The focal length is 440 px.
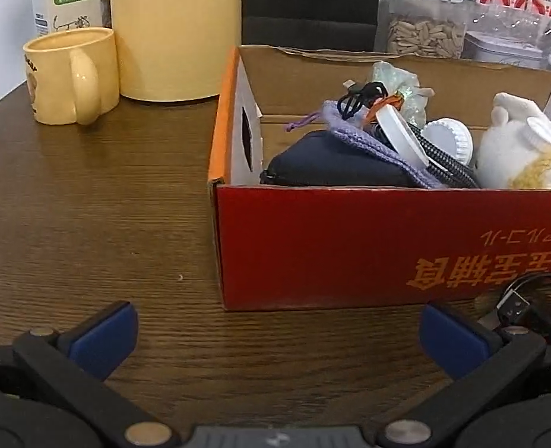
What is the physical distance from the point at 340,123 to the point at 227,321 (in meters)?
0.113

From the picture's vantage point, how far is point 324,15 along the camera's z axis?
503mm

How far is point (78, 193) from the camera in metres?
0.291

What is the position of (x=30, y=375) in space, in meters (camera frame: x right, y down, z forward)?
(-0.050, 0.032, 0.078)

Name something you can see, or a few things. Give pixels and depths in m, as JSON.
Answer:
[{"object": "brown wooden table", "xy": [34, 226], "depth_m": 0.257}]

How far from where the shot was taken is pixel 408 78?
33.5 centimetres

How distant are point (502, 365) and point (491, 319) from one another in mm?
138

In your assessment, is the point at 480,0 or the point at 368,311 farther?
the point at 480,0

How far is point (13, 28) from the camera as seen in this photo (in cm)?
60.2

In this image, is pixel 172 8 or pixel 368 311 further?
pixel 172 8

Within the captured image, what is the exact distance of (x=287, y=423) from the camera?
0.531 ft

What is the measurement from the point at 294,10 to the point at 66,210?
38.0cm

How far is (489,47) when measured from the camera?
0.501m

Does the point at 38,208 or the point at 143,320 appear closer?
the point at 143,320

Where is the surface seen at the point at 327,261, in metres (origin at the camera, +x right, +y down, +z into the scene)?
(0.022, 0.016, 0.188)

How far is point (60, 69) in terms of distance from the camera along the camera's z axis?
348 millimetres

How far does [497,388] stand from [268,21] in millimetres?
525

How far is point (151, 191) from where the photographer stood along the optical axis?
295mm
